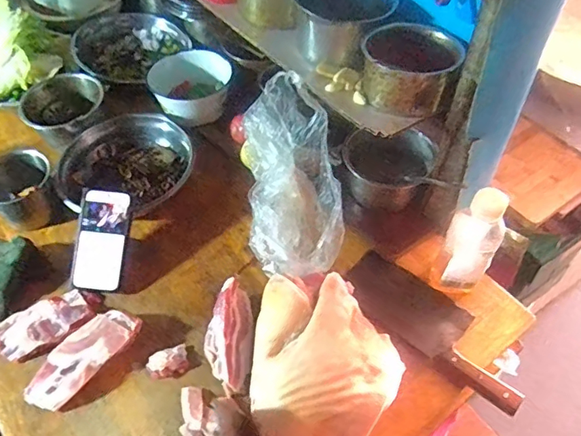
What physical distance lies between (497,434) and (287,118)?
3.588ft

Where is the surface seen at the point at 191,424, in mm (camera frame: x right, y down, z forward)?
(-128, 266, 641)

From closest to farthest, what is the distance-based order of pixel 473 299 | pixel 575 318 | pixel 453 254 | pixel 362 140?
pixel 453 254
pixel 473 299
pixel 362 140
pixel 575 318

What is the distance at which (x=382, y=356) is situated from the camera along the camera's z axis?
63.3cm

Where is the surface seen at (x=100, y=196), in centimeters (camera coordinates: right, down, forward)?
(-29.5, -3.3, 76.8)

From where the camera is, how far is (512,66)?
584 mm

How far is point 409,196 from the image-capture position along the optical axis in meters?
0.827

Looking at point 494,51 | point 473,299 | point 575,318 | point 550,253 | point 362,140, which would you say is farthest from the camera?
point 575,318

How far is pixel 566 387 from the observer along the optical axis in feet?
4.744

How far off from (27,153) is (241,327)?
474mm

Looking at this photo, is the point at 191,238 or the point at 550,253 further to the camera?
the point at 550,253

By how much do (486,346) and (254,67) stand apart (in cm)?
62.2

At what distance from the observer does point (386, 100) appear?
0.665 m

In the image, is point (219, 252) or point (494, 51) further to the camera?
point (219, 252)

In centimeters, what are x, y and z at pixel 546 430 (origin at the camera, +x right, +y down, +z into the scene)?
(70.4, 58.5, 136.1)

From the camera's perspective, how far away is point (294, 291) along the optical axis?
25.80 inches

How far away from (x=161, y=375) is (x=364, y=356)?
0.923 ft

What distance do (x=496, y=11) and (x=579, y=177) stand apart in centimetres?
48.2

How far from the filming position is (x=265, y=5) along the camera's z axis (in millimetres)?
781

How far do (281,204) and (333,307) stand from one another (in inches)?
9.37

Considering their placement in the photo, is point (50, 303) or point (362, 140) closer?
point (50, 303)

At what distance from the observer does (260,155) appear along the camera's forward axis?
829 millimetres

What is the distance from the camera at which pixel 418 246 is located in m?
0.799
